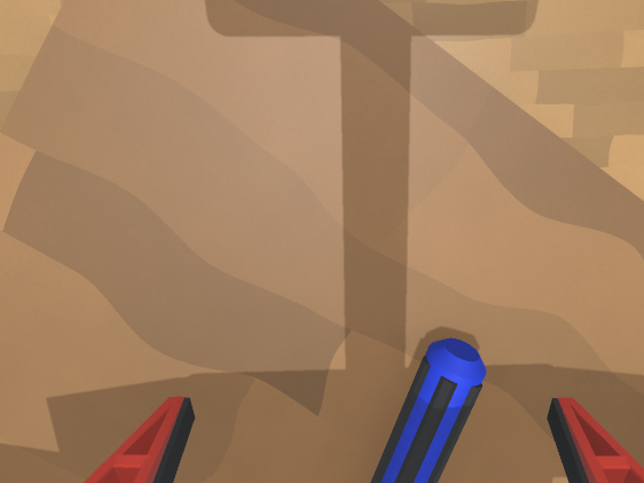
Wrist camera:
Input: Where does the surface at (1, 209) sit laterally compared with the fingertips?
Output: Estimate: 9.0 centimetres to the left.
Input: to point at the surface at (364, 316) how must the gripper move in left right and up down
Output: 0.2 centimetres to the left and 1.9 centimetres up, then it's aligned.
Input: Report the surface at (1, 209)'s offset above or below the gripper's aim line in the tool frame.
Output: 5.0 centimetres up in the tool frame.
